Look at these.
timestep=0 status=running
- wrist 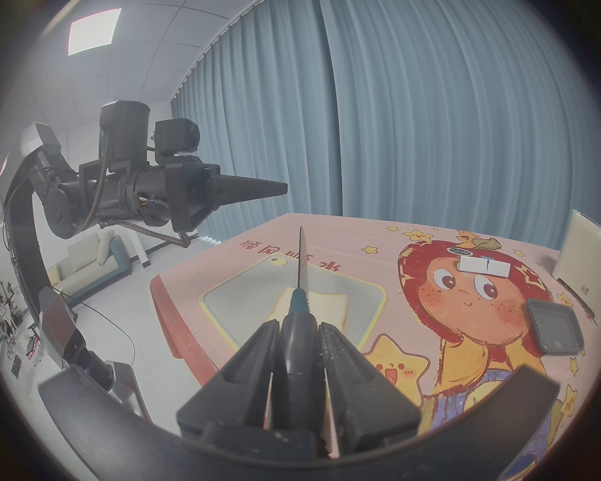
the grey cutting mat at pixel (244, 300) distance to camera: 0.242 m.
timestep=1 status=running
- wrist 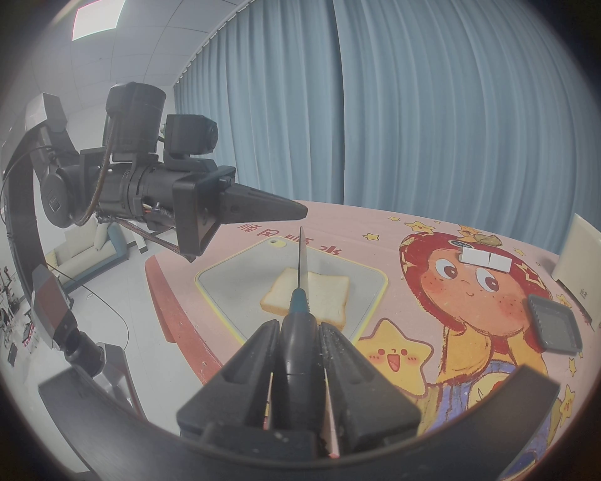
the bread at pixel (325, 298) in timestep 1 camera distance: 0.178 m.
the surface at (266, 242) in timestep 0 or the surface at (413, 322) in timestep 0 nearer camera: The surface at (413, 322) in timestep 0.
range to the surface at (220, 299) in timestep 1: 0.202 m.
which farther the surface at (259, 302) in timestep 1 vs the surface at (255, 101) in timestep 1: The surface at (255, 101) in timestep 1.
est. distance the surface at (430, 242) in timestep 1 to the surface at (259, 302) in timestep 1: 0.358 m.
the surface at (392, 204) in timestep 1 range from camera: 0.922 m.
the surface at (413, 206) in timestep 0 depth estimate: 0.823 m.
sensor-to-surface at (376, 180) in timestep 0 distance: 0.888 m.
